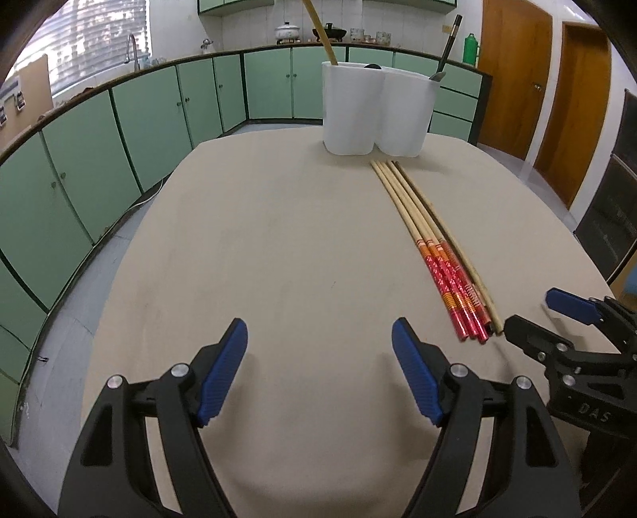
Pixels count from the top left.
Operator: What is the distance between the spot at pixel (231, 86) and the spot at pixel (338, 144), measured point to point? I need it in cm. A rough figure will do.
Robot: Somewhere around 199cm.
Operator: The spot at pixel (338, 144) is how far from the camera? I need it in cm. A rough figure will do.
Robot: 28cm or so.
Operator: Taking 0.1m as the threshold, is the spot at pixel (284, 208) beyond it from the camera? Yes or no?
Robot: Yes
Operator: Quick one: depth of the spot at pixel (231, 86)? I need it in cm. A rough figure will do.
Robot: Roughly 156cm from the viewpoint.
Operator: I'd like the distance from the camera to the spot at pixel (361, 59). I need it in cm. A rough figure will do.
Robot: Approximately 139cm.
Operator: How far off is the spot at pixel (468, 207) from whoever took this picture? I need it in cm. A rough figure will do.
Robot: It's roughly 22cm from the lens.
